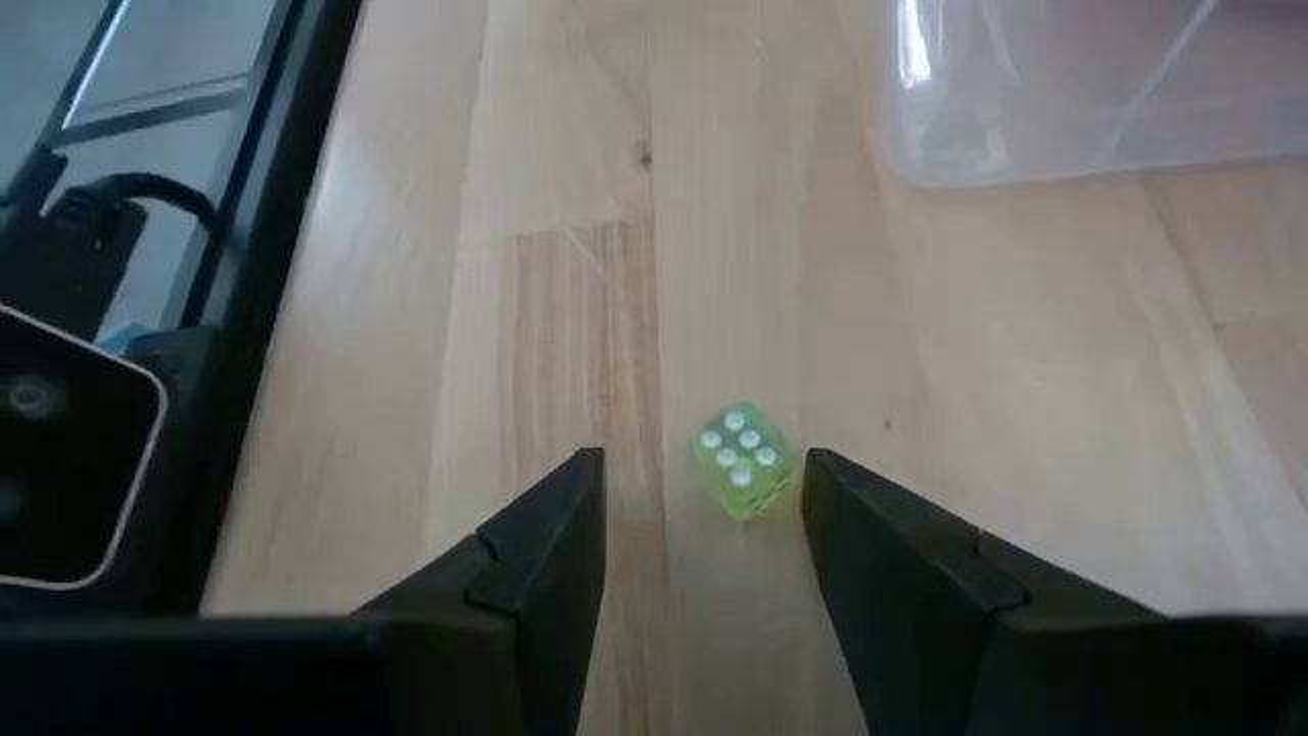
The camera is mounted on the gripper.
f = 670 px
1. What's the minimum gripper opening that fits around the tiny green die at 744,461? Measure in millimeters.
15
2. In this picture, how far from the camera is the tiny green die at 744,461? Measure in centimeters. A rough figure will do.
11
